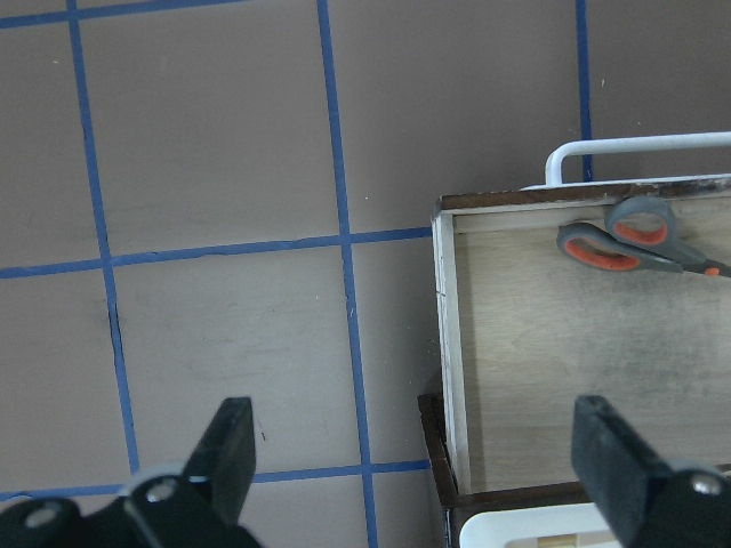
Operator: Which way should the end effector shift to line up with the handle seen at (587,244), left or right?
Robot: right
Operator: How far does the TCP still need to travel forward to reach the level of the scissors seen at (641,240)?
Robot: 21.8 centimetres
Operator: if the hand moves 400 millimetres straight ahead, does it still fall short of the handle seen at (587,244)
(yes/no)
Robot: no
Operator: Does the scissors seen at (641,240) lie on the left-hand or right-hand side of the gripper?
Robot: right
